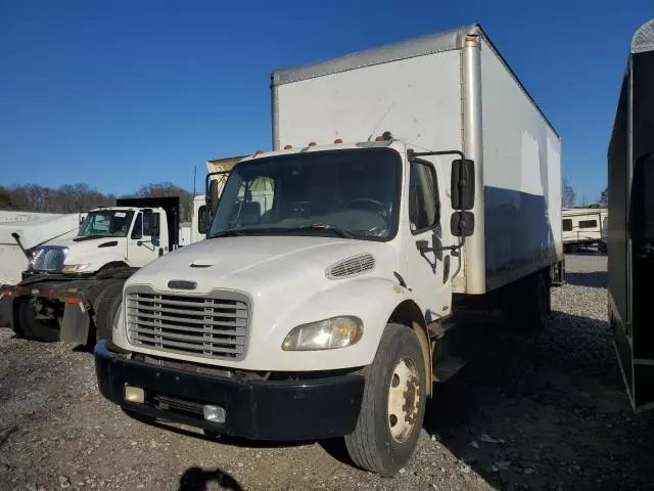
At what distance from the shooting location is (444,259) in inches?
193

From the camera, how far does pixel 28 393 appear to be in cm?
577

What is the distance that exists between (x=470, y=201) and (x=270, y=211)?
5.76 feet

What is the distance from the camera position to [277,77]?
6.25 metres

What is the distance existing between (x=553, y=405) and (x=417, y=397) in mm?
2056

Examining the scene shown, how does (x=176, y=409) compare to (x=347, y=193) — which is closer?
(x=176, y=409)

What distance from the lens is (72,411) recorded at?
16.9 feet

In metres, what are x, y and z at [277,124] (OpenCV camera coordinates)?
(-0.60, -1.47, 6.14)

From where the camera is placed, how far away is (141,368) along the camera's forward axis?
3492 millimetres

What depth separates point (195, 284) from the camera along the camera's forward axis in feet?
11.1

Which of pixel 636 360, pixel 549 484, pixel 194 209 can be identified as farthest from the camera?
pixel 194 209

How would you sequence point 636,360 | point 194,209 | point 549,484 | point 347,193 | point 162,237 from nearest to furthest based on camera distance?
point 636,360 → point 549,484 → point 347,193 → point 162,237 → point 194,209

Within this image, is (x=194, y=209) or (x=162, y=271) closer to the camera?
(x=162, y=271)

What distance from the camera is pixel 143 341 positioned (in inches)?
144

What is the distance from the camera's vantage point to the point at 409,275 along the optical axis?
4.25 metres

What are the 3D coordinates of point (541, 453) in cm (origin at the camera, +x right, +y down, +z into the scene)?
(171, 166, 404)

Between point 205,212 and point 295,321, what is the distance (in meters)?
2.64

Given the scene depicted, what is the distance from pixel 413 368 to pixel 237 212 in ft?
6.98

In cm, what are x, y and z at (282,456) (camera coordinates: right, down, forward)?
(-35, 166, 399)

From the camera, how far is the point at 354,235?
4.09 meters

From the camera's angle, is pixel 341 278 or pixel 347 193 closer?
pixel 341 278

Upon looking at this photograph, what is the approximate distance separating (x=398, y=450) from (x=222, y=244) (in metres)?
2.06

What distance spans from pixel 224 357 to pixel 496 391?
3.61 metres
